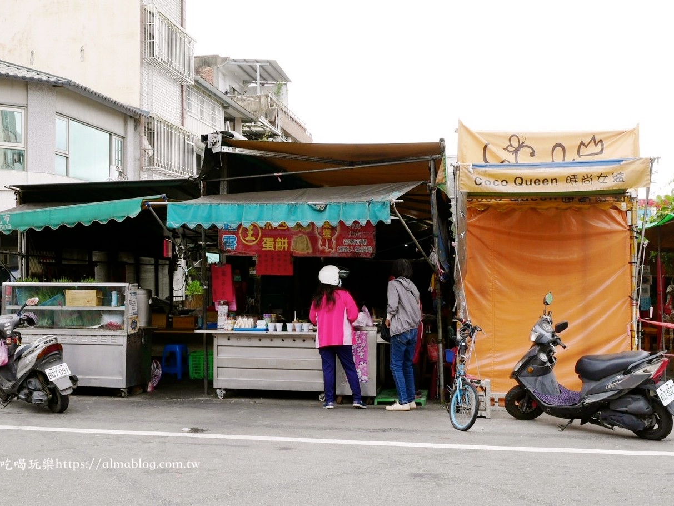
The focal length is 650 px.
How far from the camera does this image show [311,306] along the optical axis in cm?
853

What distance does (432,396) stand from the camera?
929 centimetres

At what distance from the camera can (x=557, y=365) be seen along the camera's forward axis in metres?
8.84

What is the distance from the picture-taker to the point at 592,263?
8.83 m

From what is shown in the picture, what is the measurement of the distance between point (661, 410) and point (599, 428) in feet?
2.78

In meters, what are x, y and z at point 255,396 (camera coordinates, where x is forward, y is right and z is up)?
(9.34, -1.17, -2.06)

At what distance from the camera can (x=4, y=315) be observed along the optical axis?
860 cm

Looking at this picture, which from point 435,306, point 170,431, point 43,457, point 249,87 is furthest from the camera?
point 249,87

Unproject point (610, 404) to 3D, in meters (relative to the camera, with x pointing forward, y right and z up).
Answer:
(6.91, 2.89, -1.60)

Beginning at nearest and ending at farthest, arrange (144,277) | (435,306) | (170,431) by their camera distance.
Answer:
(170,431) < (435,306) < (144,277)

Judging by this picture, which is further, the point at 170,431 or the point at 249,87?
the point at 249,87

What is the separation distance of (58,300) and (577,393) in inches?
283

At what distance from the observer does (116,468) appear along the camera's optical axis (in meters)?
5.52

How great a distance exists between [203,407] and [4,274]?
12137 mm

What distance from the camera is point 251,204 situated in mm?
8320

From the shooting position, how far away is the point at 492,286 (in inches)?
349

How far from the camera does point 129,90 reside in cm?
2365

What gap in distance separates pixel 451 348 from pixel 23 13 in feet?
65.0

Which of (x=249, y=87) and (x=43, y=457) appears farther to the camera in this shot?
(x=249, y=87)

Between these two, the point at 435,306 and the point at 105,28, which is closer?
the point at 435,306

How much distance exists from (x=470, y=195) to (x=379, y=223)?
4439mm

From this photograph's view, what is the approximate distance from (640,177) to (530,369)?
250 centimetres

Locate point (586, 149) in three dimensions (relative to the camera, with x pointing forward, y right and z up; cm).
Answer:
(827, 315, 130)
